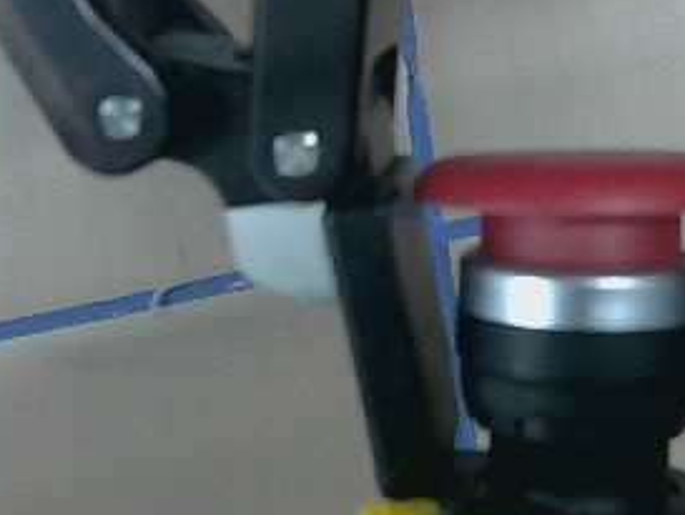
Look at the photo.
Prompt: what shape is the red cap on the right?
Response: It's a wide, flattened mushroom shape with rounded edges.

Prompt: Is the point at (550,139) located more distant from the camera compared to the point at (69,84)?
Response: yep

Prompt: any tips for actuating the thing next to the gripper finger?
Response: Press straight down on the top, don't knock it sideways.

Prompt: camera to the button located at (580,187) distance pls
Answer in a sentence.
Response: Relative to the camera, the button located at (580,187) sits at a depth of 119 millimetres.

Prompt: What depth would a depth sensor at the camera report for the point at (615,478)? Answer in a sentence.
Response: The point at (615,478) appears at a camera distance of 127 millimetres.

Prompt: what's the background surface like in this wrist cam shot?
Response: It's a plain beige surface with strips of blue tape on it.

